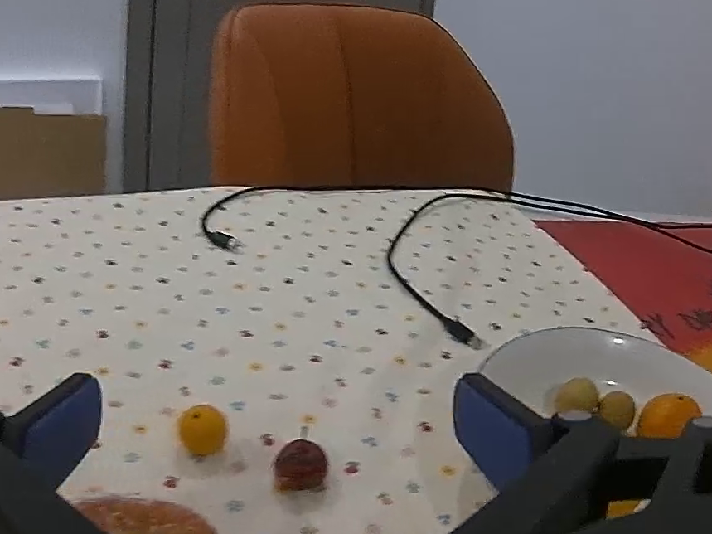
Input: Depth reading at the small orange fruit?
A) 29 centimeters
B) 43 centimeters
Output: A
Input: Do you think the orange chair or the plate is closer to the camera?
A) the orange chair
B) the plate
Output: B
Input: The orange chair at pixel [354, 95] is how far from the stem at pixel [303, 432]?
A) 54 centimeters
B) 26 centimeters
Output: A
